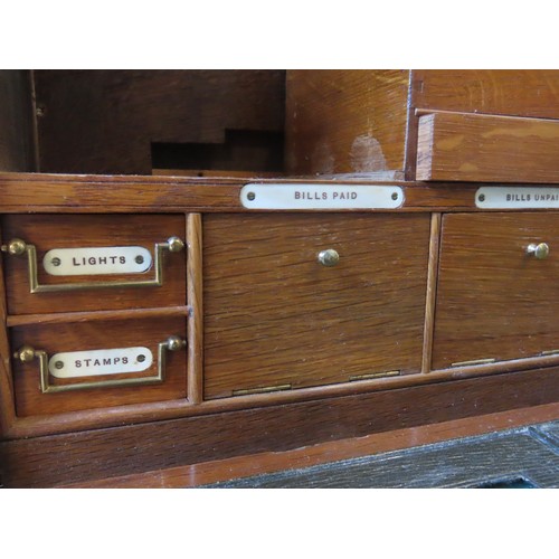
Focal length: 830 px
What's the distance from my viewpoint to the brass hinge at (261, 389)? 416 mm.
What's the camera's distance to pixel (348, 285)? 422 mm.
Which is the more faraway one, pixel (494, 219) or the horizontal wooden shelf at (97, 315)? Pixel (494, 219).
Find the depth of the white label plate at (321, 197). 409 mm.
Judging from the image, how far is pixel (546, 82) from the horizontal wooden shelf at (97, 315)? 260 mm.
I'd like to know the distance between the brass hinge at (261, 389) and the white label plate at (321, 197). 100 mm.
